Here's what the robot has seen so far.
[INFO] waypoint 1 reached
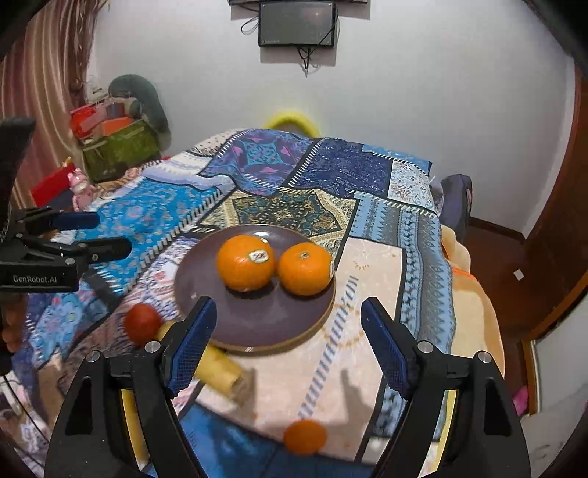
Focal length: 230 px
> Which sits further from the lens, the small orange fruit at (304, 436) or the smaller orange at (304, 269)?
smaller orange
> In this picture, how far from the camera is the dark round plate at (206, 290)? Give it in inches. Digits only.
10.3
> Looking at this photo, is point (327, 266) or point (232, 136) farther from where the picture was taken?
point (232, 136)
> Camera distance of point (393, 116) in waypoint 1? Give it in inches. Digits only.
40.6
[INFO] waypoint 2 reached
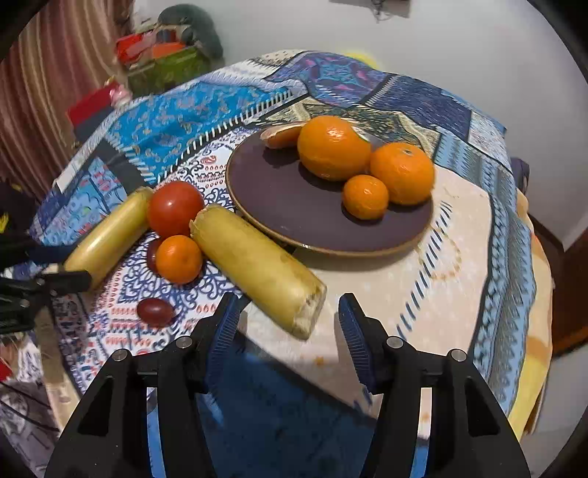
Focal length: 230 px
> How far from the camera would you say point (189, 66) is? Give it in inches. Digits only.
40.5
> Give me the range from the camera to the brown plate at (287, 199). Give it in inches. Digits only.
7.5
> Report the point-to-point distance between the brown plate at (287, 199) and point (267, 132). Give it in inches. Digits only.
2.7
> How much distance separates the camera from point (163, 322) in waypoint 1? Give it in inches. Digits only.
8.5
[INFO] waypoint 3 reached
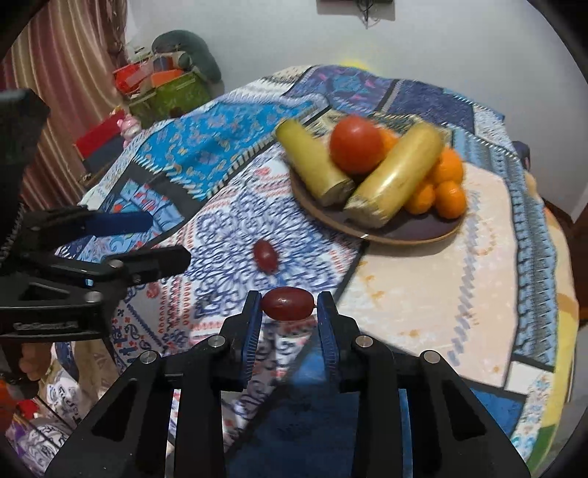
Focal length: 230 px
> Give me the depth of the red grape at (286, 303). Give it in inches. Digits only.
4.5
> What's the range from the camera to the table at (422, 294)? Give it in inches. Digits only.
5.8
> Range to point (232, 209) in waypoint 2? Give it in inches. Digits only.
7.6
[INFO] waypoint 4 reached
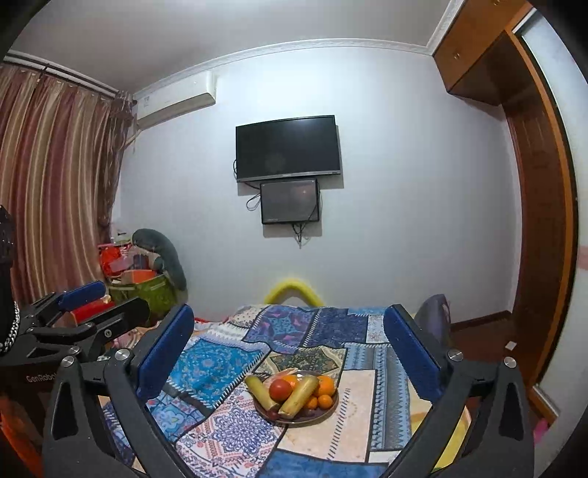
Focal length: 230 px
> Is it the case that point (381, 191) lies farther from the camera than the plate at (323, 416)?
Yes.
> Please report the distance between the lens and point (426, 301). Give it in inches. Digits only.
54.9
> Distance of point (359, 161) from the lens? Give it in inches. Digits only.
57.8
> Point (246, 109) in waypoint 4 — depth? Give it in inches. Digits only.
61.2
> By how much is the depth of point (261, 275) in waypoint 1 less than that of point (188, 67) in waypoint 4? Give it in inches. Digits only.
51.2
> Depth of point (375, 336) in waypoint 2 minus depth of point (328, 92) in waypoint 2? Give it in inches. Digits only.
-10.8
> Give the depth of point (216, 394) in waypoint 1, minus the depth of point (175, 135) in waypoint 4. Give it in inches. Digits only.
-59.2
